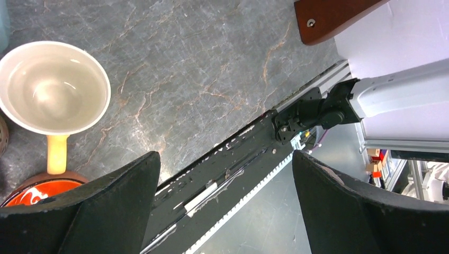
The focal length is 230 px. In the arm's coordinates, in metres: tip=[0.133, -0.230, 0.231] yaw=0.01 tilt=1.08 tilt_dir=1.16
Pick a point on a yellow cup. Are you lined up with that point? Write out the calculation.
Yellow cup: at (55, 85)
Spot straight below the gripper: (133, 148)
Gap right in the image ≈ -0.092 m
Gap up in the image ≈ 0.076 m
Image right, in the arm's axes = (cos(yaw), sin(yaw)) = (cos(0.01), sin(0.01)) = (1.000, 0.010)
Image up, in the arm's axes = (-sin(yaw), cos(yaw)) = (-0.010, 1.000)
Move = gap right * image right + gap up * image up = -0.092 * (1.000, 0.010) + 0.076 * (-0.010, 1.000) = (-0.093, 0.075) m
New position = tip + move = (0.133, -0.230) + (-0.093, 0.075) = (0.040, -0.155) m
Length of the move = sqrt((-0.093)^2 + 0.075^2) = 0.119 m
Lined up (within 0.02 m)? 0.119 >= 0.02, so no
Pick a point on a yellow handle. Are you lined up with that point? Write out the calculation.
Yellow handle: at (56, 156)
Spot straight below the gripper: (133, 148)
Gap right in the image ≈ -0.089 m
Gap up in the image ≈ -0.002 m
Image right, in the arm's axes = (cos(yaw), sin(yaw)) = (cos(0.01), sin(0.01)) = (1.000, 0.010)
Image up, in the arm's axes = (-sin(yaw), cos(yaw)) = (-0.010, 1.000)
Move = gap right * image right + gap up * image up = -0.089 * (1.000, 0.010) + (-0.002) * (-0.010, 1.000) = (-0.089, -0.003) m
New position = tip + move = (0.133, -0.230) + (-0.089, -0.003) = (0.044, -0.233) m
Length of the move = sqrt((-0.089)^2 + (-0.003)^2) = 0.089 m
Lined up (within 0.02 m)? 0.089 >= 0.02, so no
